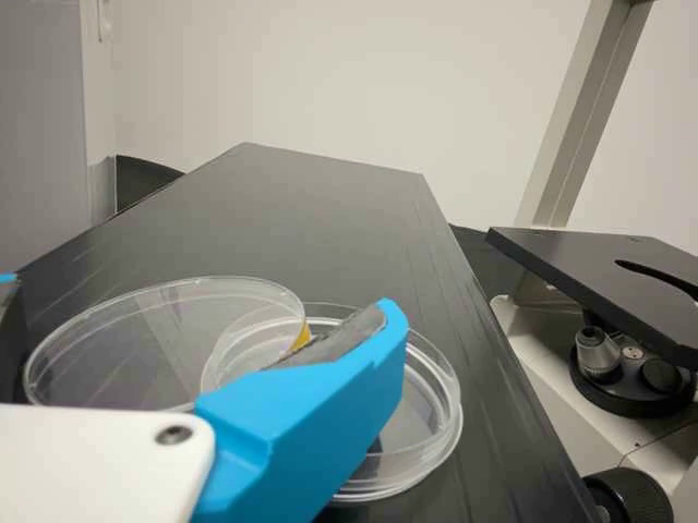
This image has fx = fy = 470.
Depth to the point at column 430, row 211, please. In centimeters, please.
~47.5 centimeters.
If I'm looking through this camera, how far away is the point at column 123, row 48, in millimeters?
~1014 millimeters.
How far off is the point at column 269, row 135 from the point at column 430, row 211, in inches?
~26.1 inches.
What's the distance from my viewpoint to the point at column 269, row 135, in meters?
~1.043 meters.
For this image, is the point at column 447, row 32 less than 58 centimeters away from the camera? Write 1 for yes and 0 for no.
0
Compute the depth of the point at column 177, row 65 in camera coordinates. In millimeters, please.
~1013 millimeters.
